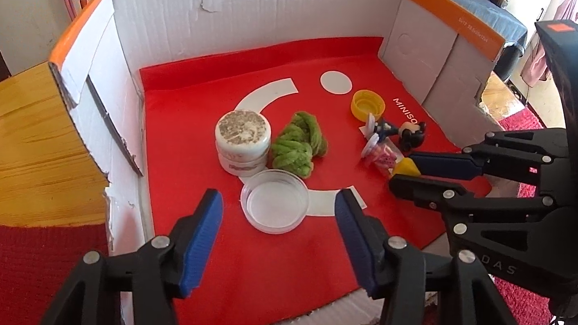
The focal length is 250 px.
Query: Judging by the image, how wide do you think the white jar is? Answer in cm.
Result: 3.3cm.
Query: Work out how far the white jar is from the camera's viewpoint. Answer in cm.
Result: 14.5cm.
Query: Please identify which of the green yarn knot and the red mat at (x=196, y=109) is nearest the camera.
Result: The green yarn knot.
